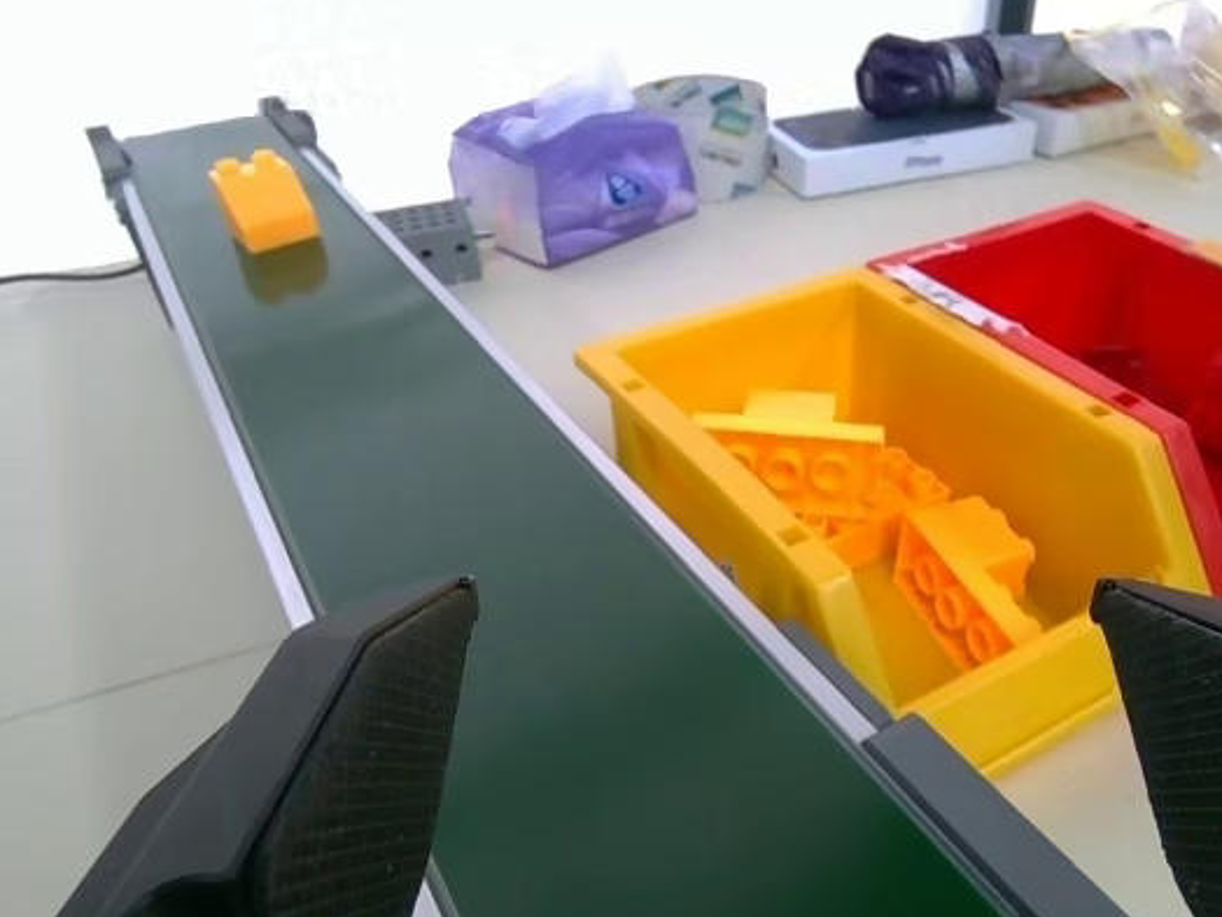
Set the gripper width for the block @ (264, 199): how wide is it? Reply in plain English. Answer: Width-wise, the block @ (264, 199) comes in at 1.4 inches.
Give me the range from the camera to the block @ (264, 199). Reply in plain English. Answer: The range from the camera to the block @ (264, 199) is 15.8 inches.
